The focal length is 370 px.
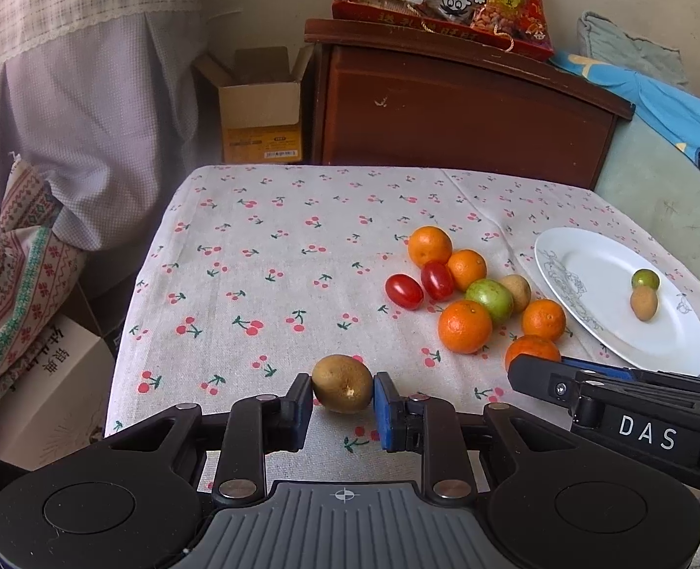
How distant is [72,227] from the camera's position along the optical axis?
0.352m

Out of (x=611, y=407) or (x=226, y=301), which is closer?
(x=611, y=407)

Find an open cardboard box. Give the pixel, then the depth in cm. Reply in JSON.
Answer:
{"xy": [261, 101], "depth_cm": 48.5}

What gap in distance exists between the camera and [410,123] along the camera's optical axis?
1.360 ft

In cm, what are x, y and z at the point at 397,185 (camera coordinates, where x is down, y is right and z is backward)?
(-10.6, 5.1, -37.9)

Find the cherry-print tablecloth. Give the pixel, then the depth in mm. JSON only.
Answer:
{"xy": [267, 268], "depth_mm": 249}

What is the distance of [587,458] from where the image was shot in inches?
2.38

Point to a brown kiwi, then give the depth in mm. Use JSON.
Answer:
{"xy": [342, 382], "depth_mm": 142}

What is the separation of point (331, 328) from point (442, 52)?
0.338 meters

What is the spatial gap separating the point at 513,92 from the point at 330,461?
1.511 feet

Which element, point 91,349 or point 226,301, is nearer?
point 226,301

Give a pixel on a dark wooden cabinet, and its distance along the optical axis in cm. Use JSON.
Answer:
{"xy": [458, 106], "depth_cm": 40.3}

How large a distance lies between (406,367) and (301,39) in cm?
74.9

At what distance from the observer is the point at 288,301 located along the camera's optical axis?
0.228 meters

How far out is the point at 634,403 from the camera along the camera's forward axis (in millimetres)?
77

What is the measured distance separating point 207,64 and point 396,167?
0.428 meters

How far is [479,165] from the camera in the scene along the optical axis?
456 mm

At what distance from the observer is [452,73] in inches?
14.71

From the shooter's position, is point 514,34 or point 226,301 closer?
point 226,301

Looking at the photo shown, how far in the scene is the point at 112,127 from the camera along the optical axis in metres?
0.375

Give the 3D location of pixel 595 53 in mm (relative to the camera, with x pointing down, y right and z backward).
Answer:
(-493, 519, -527)
